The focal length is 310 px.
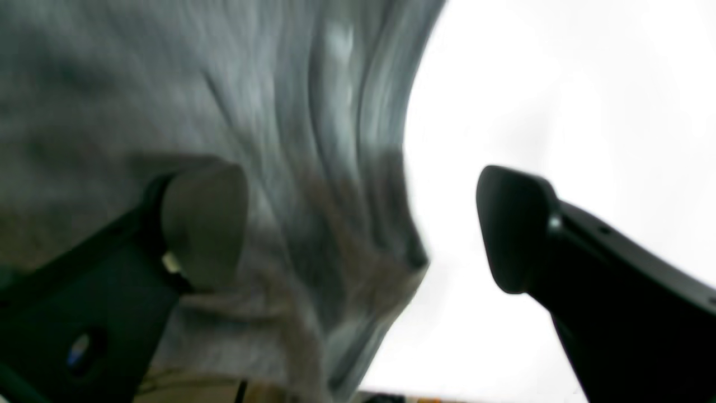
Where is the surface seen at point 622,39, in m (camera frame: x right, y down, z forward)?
(0.139, -0.086, 0.159)

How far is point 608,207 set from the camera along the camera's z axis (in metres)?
0.182

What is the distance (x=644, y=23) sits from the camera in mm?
158

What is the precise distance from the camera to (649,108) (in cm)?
17.0

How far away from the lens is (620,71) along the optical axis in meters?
0.163

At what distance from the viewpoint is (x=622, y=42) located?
16.0 cm

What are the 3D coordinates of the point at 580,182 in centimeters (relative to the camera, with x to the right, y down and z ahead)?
(12.8, -1.1, 17.7)

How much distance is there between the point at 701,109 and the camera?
173 mm

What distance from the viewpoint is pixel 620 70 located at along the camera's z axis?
0.163m

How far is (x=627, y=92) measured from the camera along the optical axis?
0.167 m

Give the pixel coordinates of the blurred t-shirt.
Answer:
(224, 101)
